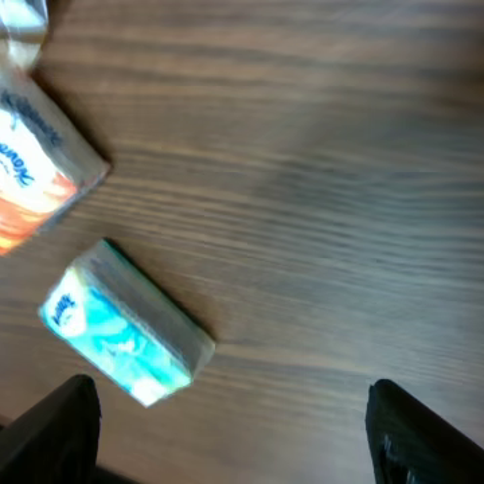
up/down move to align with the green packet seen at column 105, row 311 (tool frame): 34 mm down
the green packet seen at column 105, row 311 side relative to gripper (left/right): left
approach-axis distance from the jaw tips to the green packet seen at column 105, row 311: 85 mm
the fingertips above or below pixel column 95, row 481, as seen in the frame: above
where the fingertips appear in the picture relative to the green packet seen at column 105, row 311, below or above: below
